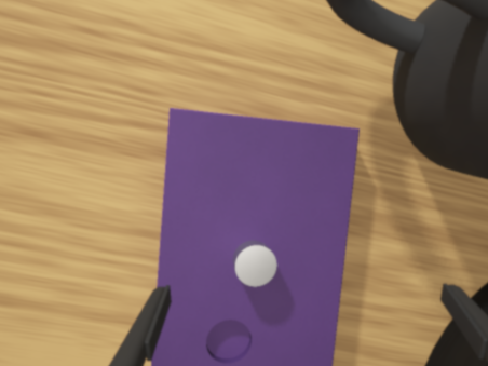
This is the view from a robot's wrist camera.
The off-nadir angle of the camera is 9 deg.
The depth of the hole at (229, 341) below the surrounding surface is 0.3 cm.
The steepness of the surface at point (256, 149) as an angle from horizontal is 0 deg.
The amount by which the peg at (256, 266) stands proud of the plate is 0.8 cm.
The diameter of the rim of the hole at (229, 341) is 1.6 cm.
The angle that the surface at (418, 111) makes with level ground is 85 deg.
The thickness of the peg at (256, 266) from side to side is 1.4 cm.
